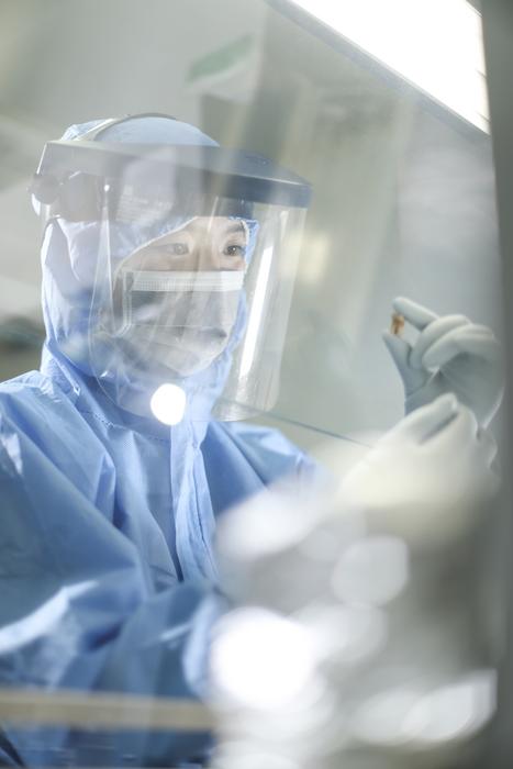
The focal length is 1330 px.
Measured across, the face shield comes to 0.29 m.
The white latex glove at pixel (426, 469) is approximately 0.11 m in width.
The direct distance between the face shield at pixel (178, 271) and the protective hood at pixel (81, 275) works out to 0.10 m.
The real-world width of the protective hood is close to 0.22 m.
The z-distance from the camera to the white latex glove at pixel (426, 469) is 1.18 m.
